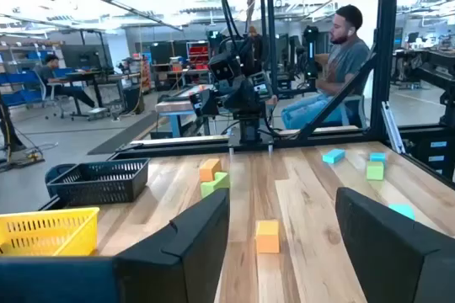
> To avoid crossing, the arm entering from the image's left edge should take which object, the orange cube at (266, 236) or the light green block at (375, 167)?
the orange cube
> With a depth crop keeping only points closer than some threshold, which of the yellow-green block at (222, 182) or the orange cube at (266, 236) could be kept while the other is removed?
the orange cube
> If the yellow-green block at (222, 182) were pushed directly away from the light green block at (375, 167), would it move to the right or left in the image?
left
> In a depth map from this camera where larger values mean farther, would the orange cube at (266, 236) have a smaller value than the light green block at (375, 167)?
yes
